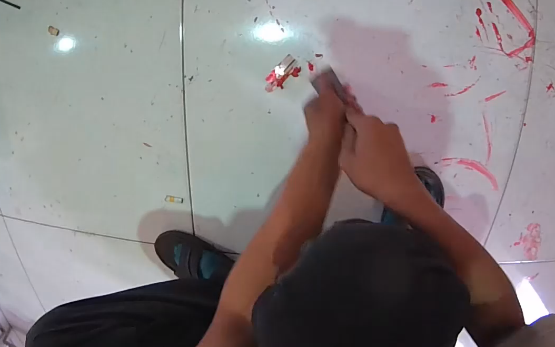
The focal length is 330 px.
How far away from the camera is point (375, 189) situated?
0.327 meters

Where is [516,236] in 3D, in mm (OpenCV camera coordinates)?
(536, 134, 568)

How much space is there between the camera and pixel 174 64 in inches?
19.01

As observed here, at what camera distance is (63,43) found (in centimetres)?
46.9

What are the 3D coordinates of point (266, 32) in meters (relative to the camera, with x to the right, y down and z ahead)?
(-0.015, -0.211, 0.452)

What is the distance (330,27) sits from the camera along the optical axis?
0.442 metres

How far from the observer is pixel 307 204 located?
1.218 feet

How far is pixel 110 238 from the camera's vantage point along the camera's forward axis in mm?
648

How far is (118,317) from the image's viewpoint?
33.9cm

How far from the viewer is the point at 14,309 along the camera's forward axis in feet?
3.176

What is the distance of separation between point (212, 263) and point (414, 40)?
1.718 ft

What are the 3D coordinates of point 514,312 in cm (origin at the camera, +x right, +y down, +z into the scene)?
(24.7, 14.0, 24.5)

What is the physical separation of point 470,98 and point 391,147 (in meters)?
0.262

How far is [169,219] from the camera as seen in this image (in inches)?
23.82

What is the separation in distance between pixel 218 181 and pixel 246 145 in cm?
8.6

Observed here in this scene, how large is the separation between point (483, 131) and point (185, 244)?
1.927 ft
